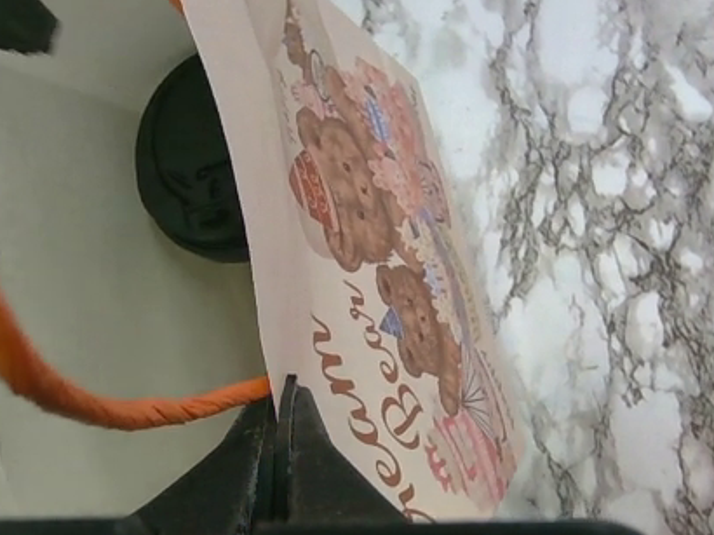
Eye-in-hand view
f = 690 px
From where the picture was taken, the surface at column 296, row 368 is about 14.9 centimeters away.
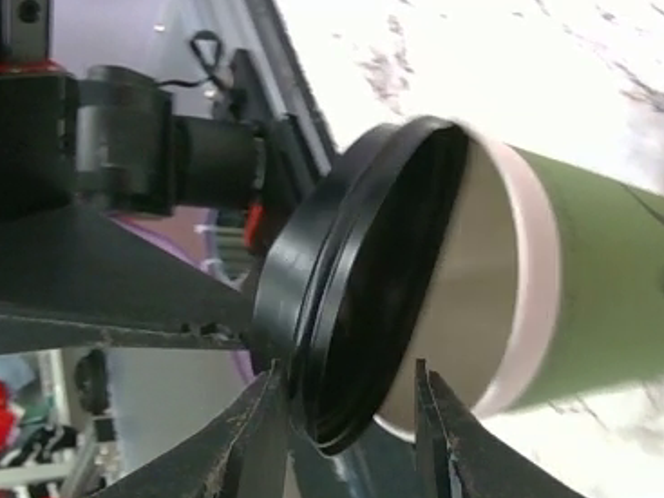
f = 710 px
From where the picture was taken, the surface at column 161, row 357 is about 71.8 centimeters away.
